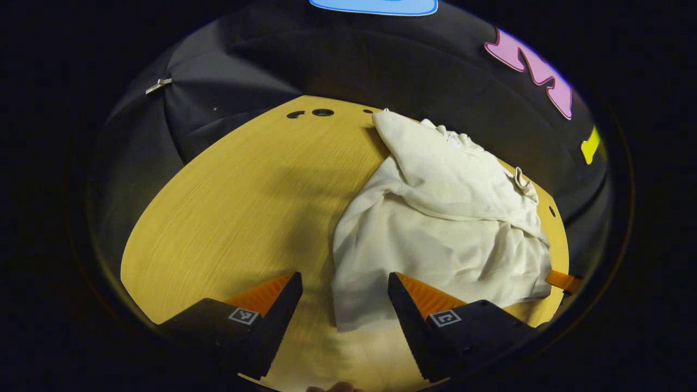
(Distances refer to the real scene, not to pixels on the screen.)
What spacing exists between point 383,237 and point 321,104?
1.485 ft

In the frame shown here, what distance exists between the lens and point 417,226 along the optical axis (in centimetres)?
19.5

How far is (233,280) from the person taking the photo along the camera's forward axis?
13.0 centimetres

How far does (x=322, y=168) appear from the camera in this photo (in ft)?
0.826

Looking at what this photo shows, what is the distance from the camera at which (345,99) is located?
1.385 ft

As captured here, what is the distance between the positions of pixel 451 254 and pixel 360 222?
119 millimetres

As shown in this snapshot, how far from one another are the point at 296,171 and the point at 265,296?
0.641 ft

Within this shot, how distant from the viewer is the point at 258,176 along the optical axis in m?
0.226

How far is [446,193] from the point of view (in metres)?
0.239

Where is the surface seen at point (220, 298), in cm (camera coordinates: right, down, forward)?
(-12.8, 11.0, 11.2)

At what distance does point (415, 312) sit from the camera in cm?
7.6

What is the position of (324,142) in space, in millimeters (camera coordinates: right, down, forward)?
(-43, -121, 300)

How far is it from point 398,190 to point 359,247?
0.101 m

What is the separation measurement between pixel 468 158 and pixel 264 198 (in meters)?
0.418

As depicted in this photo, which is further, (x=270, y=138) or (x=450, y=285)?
(x=270, y=138)

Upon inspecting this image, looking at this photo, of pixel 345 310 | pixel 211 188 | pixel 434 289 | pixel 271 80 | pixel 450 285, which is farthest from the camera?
pixel 271 80

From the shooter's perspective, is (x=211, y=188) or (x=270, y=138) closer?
(x=211, y=188)

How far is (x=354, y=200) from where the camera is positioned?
0.203 metres

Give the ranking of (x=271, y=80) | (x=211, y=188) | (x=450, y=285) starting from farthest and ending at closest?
(x=271, y=80)
(x=211, y=188)
(x=450, y=285)

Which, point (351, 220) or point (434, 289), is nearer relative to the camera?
point (434, 289)

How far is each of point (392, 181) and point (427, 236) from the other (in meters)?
0.094

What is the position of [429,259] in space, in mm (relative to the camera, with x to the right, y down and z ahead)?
(88, 72, 165)

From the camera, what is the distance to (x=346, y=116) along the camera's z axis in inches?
15.26
